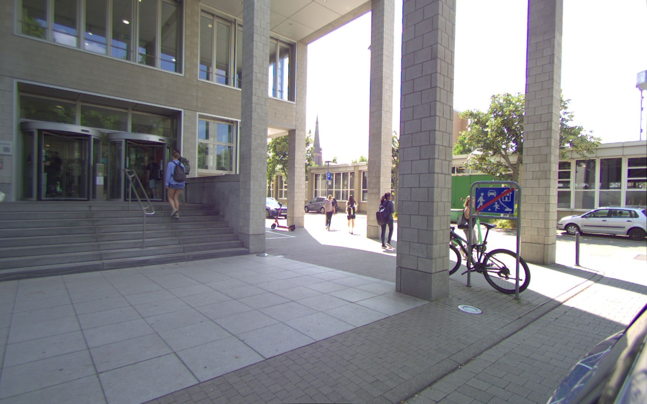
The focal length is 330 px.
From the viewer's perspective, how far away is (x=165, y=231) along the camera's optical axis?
8.47 meters

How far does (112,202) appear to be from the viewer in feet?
34.9

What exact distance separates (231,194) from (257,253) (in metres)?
1.92

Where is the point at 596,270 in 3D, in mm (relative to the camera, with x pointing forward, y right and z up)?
(7707, 6399, -1607)

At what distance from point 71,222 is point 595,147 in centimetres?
2503

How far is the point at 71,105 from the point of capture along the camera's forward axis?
38.6ft

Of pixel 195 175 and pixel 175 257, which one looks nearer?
pixel 175 257

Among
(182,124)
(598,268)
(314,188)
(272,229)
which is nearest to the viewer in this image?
(598,268)

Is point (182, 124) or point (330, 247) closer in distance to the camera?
point (330, 247)

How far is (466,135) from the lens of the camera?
2080cm

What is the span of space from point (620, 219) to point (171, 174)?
772 inches

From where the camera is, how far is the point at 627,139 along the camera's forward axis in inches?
725

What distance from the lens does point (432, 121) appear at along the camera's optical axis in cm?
487

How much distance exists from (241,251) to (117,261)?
2827 mm

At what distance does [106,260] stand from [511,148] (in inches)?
829

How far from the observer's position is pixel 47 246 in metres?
6.81

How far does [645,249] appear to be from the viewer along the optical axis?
39.9 ft

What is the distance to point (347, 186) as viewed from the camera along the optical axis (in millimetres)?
36358

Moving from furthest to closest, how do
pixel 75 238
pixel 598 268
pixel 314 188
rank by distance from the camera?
pixel 314 188, pixel 598 268, pixel 75 238

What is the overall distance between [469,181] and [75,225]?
81.8 ft

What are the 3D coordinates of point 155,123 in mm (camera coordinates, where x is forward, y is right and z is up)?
(16763, -8189, 3622)

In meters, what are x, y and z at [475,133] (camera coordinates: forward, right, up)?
(20.54, 9.62, 3.82)

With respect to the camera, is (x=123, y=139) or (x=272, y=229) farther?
(x=272, y=229)
